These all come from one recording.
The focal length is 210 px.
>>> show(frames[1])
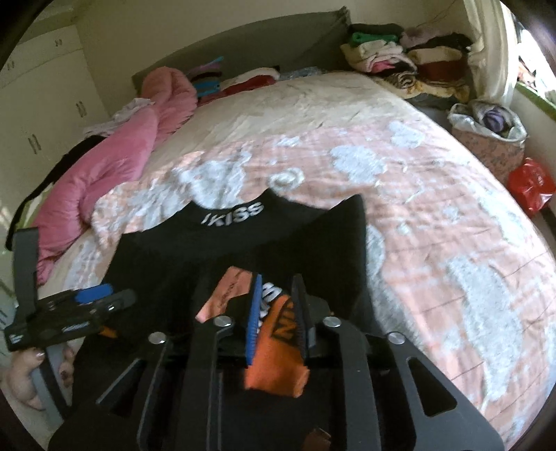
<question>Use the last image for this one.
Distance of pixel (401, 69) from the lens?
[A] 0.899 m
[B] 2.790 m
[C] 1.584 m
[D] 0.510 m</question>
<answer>[A] 0.899 m</answer>
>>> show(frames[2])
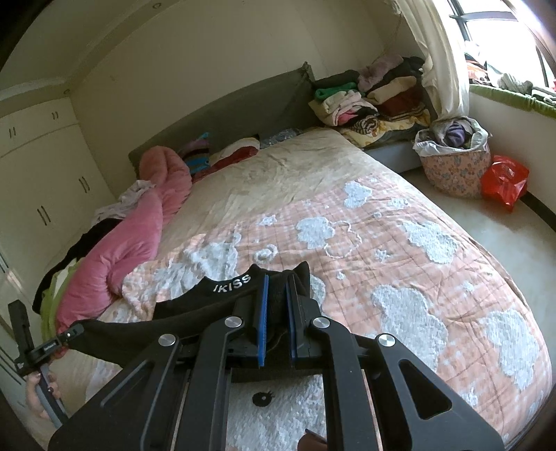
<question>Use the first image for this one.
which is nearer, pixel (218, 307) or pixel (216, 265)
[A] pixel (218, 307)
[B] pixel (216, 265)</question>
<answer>[A] pixel (218, 307)</answer>
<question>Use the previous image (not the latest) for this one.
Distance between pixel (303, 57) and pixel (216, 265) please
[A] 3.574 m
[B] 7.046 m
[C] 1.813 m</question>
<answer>[C] 1.813 m</answer>
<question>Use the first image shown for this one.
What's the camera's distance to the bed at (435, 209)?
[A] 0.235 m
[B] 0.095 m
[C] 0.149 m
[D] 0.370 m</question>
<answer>[A] 0.235 m</answer>
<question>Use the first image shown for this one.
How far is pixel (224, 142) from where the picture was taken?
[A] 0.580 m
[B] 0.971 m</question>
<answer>[A] 0.580 m</answer>
